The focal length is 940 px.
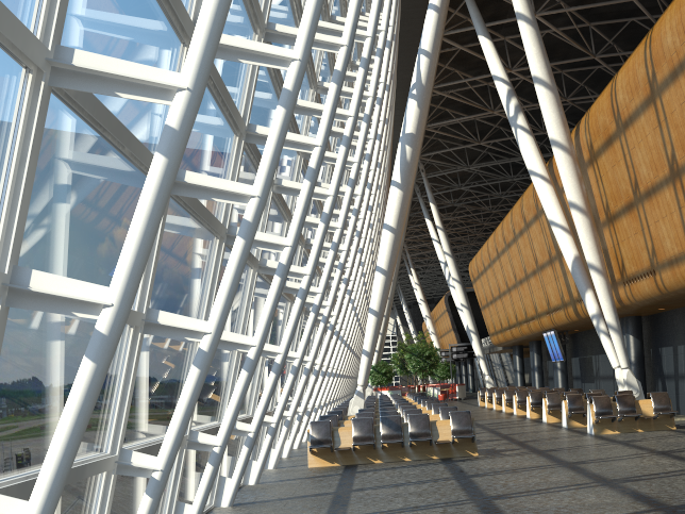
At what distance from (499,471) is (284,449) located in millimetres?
7342

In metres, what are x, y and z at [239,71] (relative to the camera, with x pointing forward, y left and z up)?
(9.95, 1.03, 1.86)

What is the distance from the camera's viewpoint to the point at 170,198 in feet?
26.2

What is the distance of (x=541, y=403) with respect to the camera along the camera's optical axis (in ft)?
97.2

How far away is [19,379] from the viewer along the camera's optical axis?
5.32 m

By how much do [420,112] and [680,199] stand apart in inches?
314

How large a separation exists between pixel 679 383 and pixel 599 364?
9.51 m

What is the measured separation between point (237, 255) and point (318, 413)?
71.2ft

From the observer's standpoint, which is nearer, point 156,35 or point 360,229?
point 156,35

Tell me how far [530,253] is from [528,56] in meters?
12.1

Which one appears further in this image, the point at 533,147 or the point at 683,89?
the point at 533,147

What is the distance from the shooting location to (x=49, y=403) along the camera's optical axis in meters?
5.85

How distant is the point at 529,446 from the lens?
1879 cm

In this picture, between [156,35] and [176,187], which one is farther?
[176,187]

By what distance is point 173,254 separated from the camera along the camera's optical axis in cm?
840

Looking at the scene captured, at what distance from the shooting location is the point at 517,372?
52265 millimetres

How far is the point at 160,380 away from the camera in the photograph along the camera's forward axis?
28.4 feet

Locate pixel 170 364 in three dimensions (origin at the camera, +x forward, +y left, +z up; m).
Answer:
(8.97, 1.62, -1.02)

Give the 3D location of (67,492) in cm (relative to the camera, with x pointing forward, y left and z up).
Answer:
(646, 189, -162)

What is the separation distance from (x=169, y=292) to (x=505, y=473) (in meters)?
7.57

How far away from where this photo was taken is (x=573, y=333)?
39855 mm

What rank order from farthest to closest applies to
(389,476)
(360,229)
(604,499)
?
(360,229) > (389,476) > (604,499)

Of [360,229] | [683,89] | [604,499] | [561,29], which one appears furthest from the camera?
[561,29]
